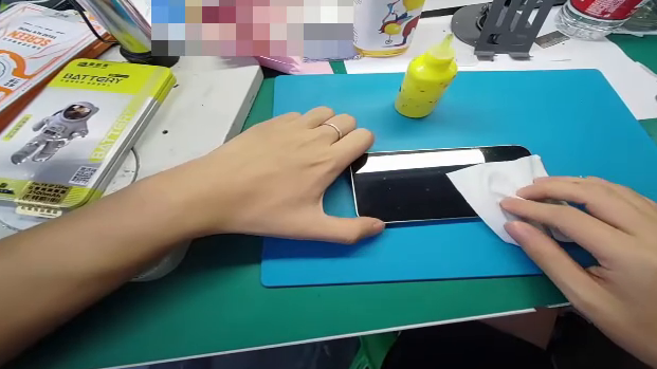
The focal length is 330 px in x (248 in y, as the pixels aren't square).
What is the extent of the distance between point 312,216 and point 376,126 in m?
0.13

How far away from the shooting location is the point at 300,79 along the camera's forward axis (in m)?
0.30

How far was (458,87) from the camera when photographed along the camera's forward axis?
30.5cm

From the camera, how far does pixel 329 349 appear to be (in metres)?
0.98

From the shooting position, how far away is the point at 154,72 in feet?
0.88

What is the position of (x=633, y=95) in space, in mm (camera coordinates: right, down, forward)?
(290, -109, 291)

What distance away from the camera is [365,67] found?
0.31 metres

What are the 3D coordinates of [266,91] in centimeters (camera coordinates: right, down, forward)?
(-5.9, -11.6, 30.1)

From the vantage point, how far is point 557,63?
308 mm

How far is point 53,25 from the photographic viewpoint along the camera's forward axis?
0.916 feet

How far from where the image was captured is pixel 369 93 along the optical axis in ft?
0.99

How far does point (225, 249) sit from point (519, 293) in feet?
0.64

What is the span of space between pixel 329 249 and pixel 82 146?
0.661ft

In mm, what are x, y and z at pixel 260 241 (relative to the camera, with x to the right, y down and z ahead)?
(-46, 50, 251)

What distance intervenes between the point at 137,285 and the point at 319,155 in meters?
0.17

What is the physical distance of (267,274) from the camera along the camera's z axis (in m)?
0.24
